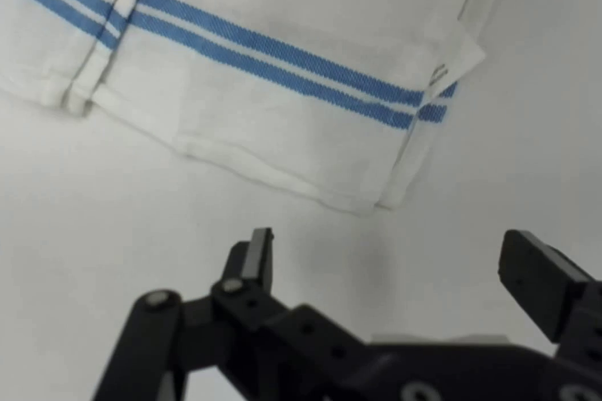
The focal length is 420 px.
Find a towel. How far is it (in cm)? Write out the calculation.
Location: (248, 99)
Edge pixels: (32, 102), (448, 102)
Span in pixels = 448 - 32 = 416 px
True span ~ 26.6 cm
Depth = focal length * true span / span in pixels = 420 * 26.6 / 416 = 26.9 cm
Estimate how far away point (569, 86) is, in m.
0.215
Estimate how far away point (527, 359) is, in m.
0.092
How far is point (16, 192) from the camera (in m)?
0.345
